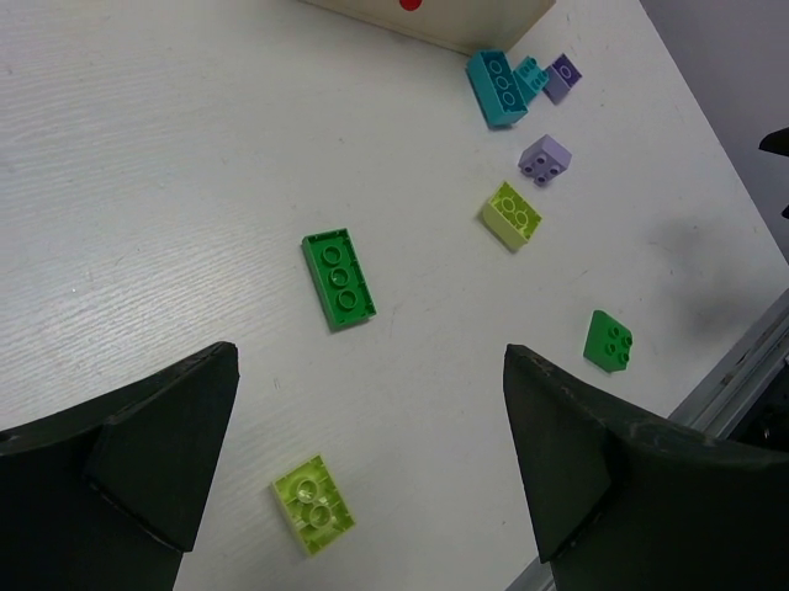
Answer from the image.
If a depth image from this camera shows near things brighter, would the lime brick near (316, 511) appear darker than the lilac brick near (546, 159)? Answer: no
If the image were rotated by two quarter turns, would the lilac brick near (546, 159) sit on the left or right? Answer: left
Using column numbers that increase to the right, is the column of the lilac brick near (546, 159) the bigger number compared with the lime brick near (316, 511)? Answer: yes
If a background remover erased everything farther away than the nearer of the lime brick near (316, 511) and the lilac brick near (546, 159), would the lime brick near (316, 511) survive? Answer: yes
